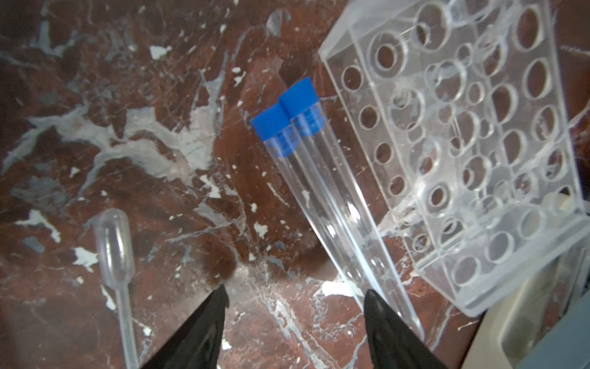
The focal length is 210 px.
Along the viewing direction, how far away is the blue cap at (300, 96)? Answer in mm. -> It's about 88 mm away.
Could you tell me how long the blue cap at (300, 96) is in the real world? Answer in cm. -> Around 1.6 cm long.
